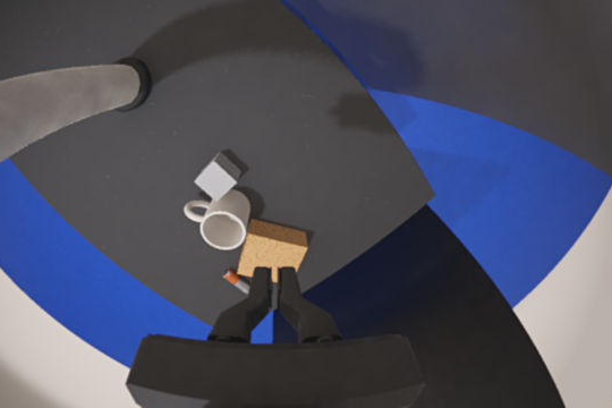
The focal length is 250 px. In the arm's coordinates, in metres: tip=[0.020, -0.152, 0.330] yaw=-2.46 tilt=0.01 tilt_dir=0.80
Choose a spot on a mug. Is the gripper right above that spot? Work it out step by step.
Mug: pixel (220, 223)
Where the gripper would land: (276, 139)
Offset right in the image ≈ -0.100 m
Offset up in the image ≈ -0.145 m
Image right, in the arm's axes = (cos(yaw), sin(yaw)) = (cos(-2.46), sin(-2.46)) = (-0.777, -0.630)
Image up, in the arm's axes = (-sin(yaw), cos(yaw)) = (0.630, -0.777)
Move = offset right × image right + offset up × image up = -0.100 × (-0.777, -0.630) + (-0.145) × (0.630, -0.777) = (-0.014, 0.176) m
Goal = tip + move = (0.020, -0.152) + (-0.014, 0.176) = (0.006, 0.024) m
Length of the move = √((-0.014)² + 0.176²) = 0.177 m
Lined up (within 0.02 m)? 0.177 ≥ 0.02, so no
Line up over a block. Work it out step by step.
Block: pixel (218, 177)
Where the gripper would land: (276, 139)
Offset right in the image ≈ -0.086 m
Offset up in the image ≈ -0.044 m
Image right, in the arm's axes = (cos(yaw), sin(yaw)) = (cos(-2.46), sin(-2.46)) = (-0.777, -0.630)
Image up, in the arm's axes = (-sin(yaw), cos(yaw)) = (0.630, -0.777)
Move = offset right × image right + offset up × image up = -0.086 × (-0.777, -0.630) + (-0.044) × (0.630, -0.777) = (0.039, 0.088) m
Goal = tip + move = (0.020, -0.152) + (0.039, 0.088) = (0.059, -0.064) m
Length of the move = √(0.039² + 0.088²) = 0.096 m
Lined up before the move (within 0.02 m)? 0.096 ≥ 0.02, so no
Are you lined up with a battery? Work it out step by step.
Battery: pixel (236, 280)
Where the gripper would land: (276, 139)
Offset right in the image ≈ -0.084 m
Offset up in the image ≈ -0.286 m
Image right, in the arm's axes = (cos(yaw), sin(yaw)) = (cos(-2.46), sin(-2.46)) = (-0.777, -0.630)
Image up, in the arm's axes = (-sin(yaw), cos(yaw)) = (0.630, -0.777)
Move = offset right × image right + offset up × image up = -0.084 × (-0.777, -0.630) + (-0.286) × (0.630, -0.777) = (-0.115, 0.275) m
Goal = tip + move = (0.020, -0.152) + (-0.115, 0.275) = (-0.095, 0.123) m
Length of the move = √((-0.115)² + 0.275²) = 0.298 m
Lined up (within 0.02 m)? 0.298 ≥ 0.02, so no
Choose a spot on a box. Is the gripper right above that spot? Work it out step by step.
Box: pixel (271, 247)
Where the gripper would land: (276, 139)
Offset right in the image ≈ -0.008 m
Offset up in the image ≈ -0.172 m
Image right, in the arm's axes = (cos(yaw), sin(yaw)) = (cos(-2.46), sin(-2.46)) = (-0.777, -0.630)
Image up, in the arm's axes = (-sin(yaw), cos(yaw)) = (0.630, -0.777)
Move = offset right × image right + offset up × image up = -0.008 × (-0.777, -0.630) + (-0.172) × (0.630, -0.777) = (-0.102, 0.139) m
Goal = tip + move = (0.020, -0.152) + (-0.102, 0.139) = (-0.082, -0.013) m
Length of the move = √((-0.102)² + 0.139²) = 0.172 m
Lined up (within 0.02 m)? 0.172 ≥ 0.02, so no
